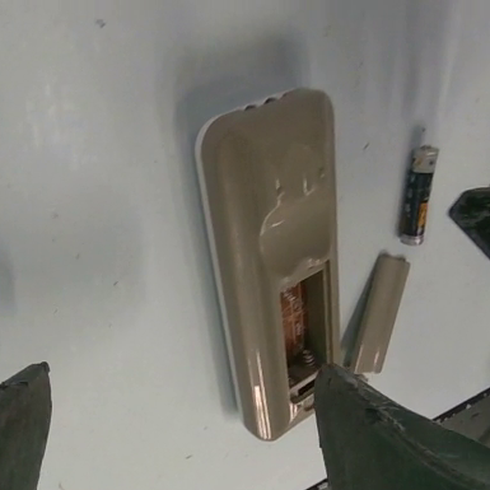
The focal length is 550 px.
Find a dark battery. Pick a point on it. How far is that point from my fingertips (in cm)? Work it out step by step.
Where the fingertips would meet: pixel (182, 376), depth ~ 14.9 cm
Dark battery: pixel (425, 153), depth ~ 22.5 cm
Ahead = object depth - fingertip depth = 22.5 - 14.9 = 7.6 cm
Right of the fingertips ~ 9.9 cm
Down from the fingertips ~ -8.2 cm
Straight-line distance = sqrt(ahead**2 + right**2 + down**2) = sqrt(7.6**2 + 9.9**2 + (-8.2)**2) = 14.9 cm
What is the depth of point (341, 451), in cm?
12.3
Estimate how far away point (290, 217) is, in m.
0.17
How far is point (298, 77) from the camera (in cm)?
18.2
